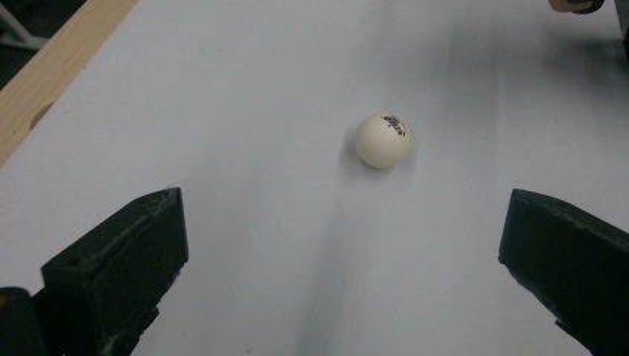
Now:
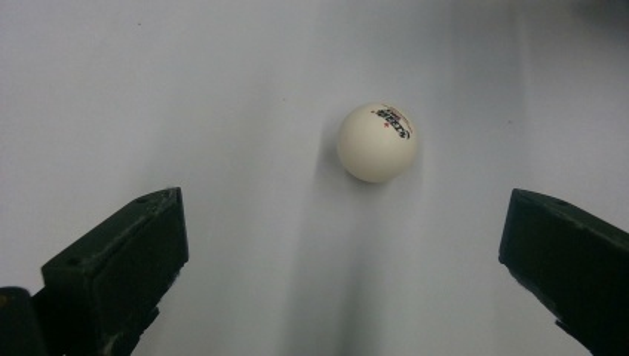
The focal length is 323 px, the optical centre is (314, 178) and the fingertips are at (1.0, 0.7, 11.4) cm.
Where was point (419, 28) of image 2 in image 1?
[422, 64]
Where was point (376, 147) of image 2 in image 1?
[381, 142]
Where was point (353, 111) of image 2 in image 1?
[368, 117]
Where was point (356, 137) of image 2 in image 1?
[368, 135]
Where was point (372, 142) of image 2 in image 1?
[379, 138]
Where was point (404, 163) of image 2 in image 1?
[402, 154]
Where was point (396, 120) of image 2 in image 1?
[396, 123]
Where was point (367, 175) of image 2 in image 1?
[375, 163]
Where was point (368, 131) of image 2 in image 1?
[376, 130]
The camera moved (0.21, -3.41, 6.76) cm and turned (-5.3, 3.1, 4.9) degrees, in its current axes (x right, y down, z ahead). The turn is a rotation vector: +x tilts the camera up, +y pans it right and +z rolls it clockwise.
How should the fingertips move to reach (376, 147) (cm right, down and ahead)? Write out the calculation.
Match in image 1: (381, 142)
Lens distortion: small
Without the rotation = (381, 142) rotated by (5.3, -3.1, -4.9) degrees = (359, 107)
Shift in y = 107 - 147 = -40 px
Pixels from centre = 107 - 178 = -71 px
Depth = (focal length * move down - pixels from centre * move ahead) / shift = (323 * (-3.41) - (-71) * 6.76) / (-40) = (-1101.43 - (-479.96)) / (-40) = -621.47 / (-40) = 15.5 cm
Right of the camera = (x - centre x) * depth / focal length = (376 - 314) * 15.5 / 323 = 3.0 cm
Down from the camera = (y - centre y) * depth / focal length = (147 - 178) * 15.5 / 323 = -1.5 cm
Offset = (right, down, depth) - fingertips = (3.0, -1.5, 15.5) - (1.0, 0.7, 11.4) = (2.0, -2.2, 4.1) cm
Between the fingers? no
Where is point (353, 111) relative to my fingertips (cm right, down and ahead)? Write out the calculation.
Match in image 1: (368, 117)
Lens distortion: small
Without the rotation = (368, 117) rotated by (5.3, -3.1, -4.9) degrees = (344, 82)
Shift in y = 82 - 111 = -29 px
Pixels from centre = 82 - 178 = -96 px
Depth = (focal length * move down - pixels from centre * move ahead) / shift = (323 * (-3.41) - (-96) * 6.76) / (-29) = (-1101.43 - (-648.96)) / (-29) = -452.47 / (-29) = 15.6 cm
Right of the camera = (x - centre x) * depth / focal length = (353 - 314) * 15.6 / 323 = 1.9 cm
Down from the camera = (y - centre y) * depth / focal length = (111 - 178) * 15.6 / 323 = -3.2 cm
Offset = (right, down, depth) - fingertips = (1.9, -3.2, 15.6) - (1.0, 0.7, 11.4) = (0.9, -3.9, 4.2) cm
Between the fingers? no
